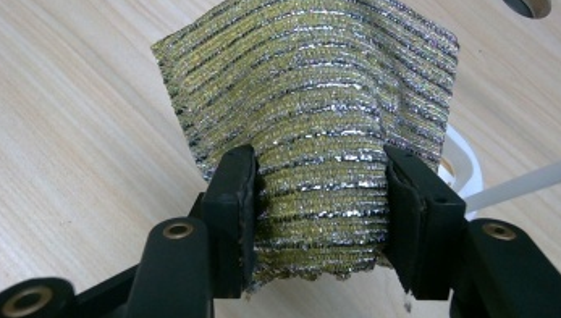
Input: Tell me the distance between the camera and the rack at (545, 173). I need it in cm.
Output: Approx. 13.0 cm.
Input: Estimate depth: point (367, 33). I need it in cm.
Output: Approx. 10.6 cm.
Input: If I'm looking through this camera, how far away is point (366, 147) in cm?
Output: Approx. 9.0 cm.
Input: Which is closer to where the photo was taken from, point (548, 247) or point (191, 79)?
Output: Point (191, 79).
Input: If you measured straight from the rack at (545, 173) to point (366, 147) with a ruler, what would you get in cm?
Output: Approx. 8.8 cm.
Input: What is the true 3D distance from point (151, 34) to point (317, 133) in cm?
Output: Approx. 16.1 cm.
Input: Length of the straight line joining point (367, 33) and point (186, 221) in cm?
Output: Approx. 7.7 cm.
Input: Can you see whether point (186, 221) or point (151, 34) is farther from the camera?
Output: Point (151, 34).
